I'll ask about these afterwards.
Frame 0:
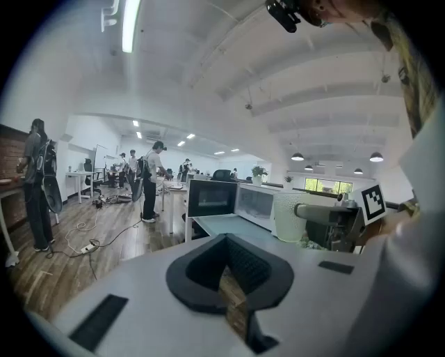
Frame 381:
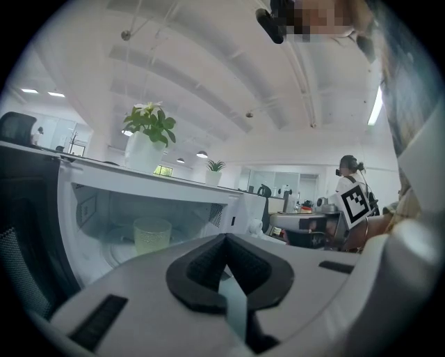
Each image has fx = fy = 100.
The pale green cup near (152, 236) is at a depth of 0.15 metres.
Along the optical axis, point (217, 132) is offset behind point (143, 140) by 4.24 metres.
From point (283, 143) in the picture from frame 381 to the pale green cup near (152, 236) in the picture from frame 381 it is 4.28 metres.
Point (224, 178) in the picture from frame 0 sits 1.60 metres from the camera.
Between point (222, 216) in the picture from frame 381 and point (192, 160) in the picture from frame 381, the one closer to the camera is point (222, 216) in the picture from frame 381.
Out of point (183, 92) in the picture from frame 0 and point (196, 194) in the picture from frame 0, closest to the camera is point (196, 194) in the picture from frame 0.
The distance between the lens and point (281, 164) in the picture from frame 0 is 5.27 metres.
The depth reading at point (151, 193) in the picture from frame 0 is 1.77 metres.
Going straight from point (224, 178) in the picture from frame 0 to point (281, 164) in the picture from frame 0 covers 4.88 metres.
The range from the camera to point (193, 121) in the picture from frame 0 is 2.74 metres.
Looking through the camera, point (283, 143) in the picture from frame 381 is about 3.45 metres away.
